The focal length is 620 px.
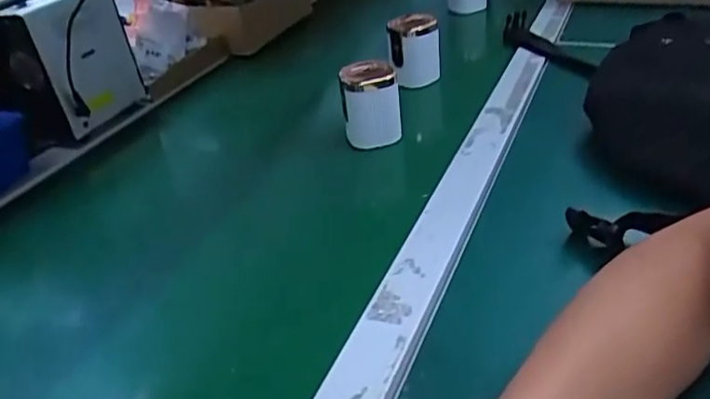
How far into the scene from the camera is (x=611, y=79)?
59.2cm

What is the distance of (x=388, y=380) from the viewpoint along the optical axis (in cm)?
36.8

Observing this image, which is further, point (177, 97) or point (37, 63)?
point (177, 97)

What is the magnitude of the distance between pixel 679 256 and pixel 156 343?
52.9cm

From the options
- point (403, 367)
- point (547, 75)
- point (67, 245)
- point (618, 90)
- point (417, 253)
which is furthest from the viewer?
point (547, 75)

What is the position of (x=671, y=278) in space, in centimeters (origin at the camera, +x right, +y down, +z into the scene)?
(16.7, 4.2, 32.8)

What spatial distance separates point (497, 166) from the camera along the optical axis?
0.557 meters

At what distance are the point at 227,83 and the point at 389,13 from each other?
632 millimetres

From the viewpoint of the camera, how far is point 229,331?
2.211ft

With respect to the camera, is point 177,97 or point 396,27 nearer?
point 396,27

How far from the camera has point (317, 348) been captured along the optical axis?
0.703 meters

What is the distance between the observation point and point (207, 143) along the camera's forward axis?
2.934 feet

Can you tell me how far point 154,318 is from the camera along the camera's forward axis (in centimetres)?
66.1

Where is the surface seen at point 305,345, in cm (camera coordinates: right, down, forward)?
(-5.6, 16.4, 69.7)

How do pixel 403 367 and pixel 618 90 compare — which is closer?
pixel 403 367

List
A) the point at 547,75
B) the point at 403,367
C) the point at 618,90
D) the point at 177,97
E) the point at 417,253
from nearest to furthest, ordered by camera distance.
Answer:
the point at 403,367 → the point at 417,253 → the point at 618,90 → the point at 547,75 → the point at 177,97

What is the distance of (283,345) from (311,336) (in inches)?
1.29

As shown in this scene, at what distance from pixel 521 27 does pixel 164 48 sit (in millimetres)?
484

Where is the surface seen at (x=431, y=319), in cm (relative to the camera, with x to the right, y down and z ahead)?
(5.1, 7.9, 41.0)

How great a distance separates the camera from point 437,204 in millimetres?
514

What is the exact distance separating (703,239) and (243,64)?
708mm

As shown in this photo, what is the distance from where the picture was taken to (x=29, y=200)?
62.6cm

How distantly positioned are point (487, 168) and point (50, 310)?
0.459 metres
